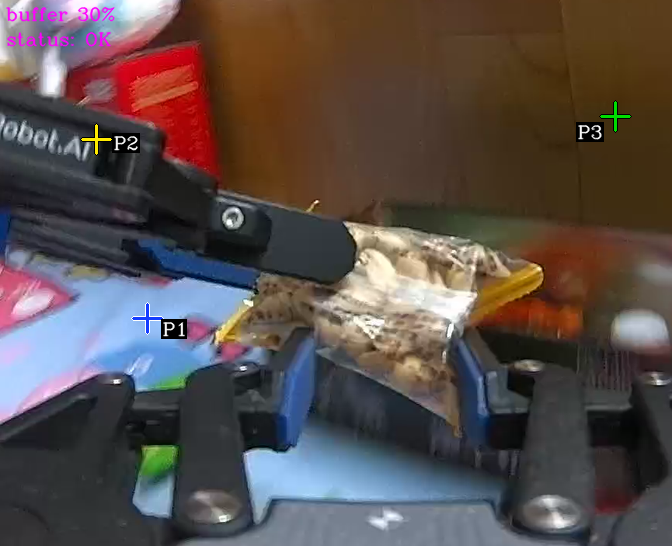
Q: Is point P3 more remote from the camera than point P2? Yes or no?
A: yes
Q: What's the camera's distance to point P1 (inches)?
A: 17.1
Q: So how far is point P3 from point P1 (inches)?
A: 14.2
